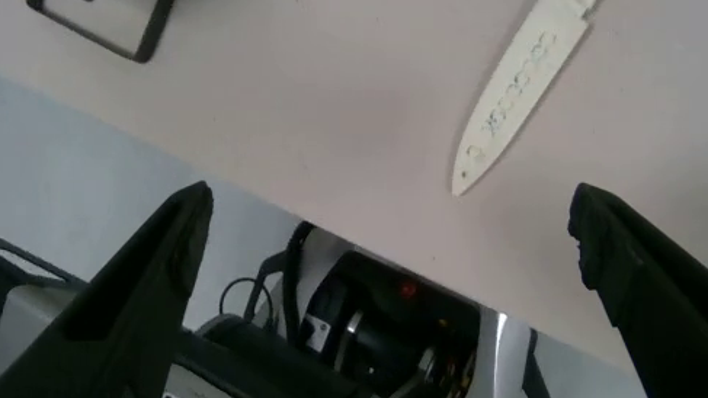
Seen from the camera, which is farther off, the point at (442, 13) or the point at (160, 68)? Use a full sentence.
Answer: Seen from the camera, of the point at (442, 13) and the point at (160, 68) the further one is the point at (160, 68).
How far back from the lens is the point at (473, 41)? Use a full sentence.
Answer: The point at (473, 41) appears at a camera distance of 24.2 cm.
Estimate how far from the lens the point at (702, 102) is. Use a full sentence.
Answer: The camera sees the point at (702, 102) at a depth of 20.9 cm.
need distance the point at (473, 41) to the point at (442, 13)
Use a full sentence.
Answer: In the real scene, the point at (473, 41) and the point at (442, 13) are separated by 2.2 cm, point to point.
depth from camera for the point at (433, 260)
Tell me briefly.
Answer: The point at (433, 260) is at a depth of 25.7 cm.
Range to the point at (590, 124)? Use a full sentence.
Answer: As far as I can tell, the point at (590, 124) is 22.6 cm from the camera.
Based on this photo, what's the distance between the point at (359, 112) and the point at (590, 124)? Use a full sentence.
Answer: The distance separating the point at (359, 112) and the point at (590, 124) is roughly 11.8 cm.
